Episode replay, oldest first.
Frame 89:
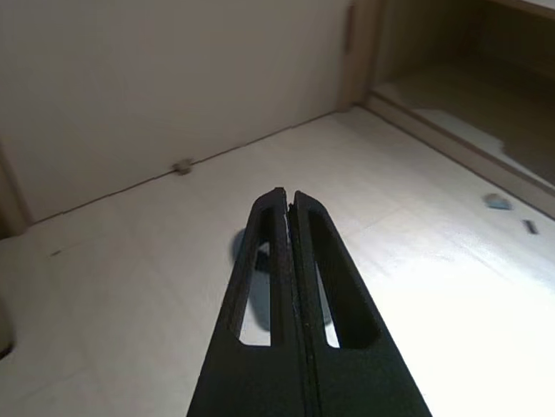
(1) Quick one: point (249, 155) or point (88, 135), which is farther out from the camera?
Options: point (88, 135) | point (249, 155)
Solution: point (249, 155)
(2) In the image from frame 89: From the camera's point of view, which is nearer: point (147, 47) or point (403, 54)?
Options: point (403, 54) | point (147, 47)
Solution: point (147, 47)
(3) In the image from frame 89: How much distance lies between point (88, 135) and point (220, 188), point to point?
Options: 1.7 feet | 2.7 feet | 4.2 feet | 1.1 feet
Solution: 1.1 feet
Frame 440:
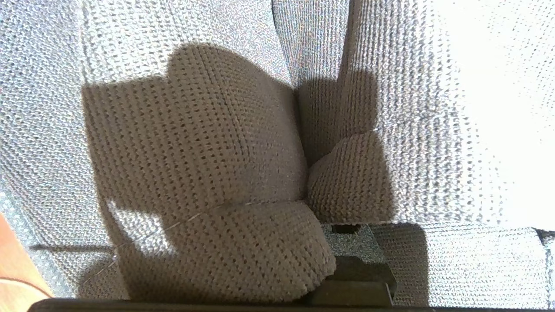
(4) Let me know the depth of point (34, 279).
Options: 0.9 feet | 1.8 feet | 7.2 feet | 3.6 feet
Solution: 1.8 feet
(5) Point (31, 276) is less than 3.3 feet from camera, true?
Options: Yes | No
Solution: Yes
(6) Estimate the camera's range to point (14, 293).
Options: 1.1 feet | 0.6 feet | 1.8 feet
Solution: 1.8 feet
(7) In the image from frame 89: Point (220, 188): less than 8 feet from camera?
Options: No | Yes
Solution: Yes
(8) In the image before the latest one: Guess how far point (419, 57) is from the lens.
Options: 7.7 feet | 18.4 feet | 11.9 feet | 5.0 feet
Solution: 5.0 feet
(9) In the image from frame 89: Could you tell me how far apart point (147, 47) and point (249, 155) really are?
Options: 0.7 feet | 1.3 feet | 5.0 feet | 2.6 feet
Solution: 1.3 feet
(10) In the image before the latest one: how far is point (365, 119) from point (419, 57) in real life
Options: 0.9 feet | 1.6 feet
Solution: 0.9 feet
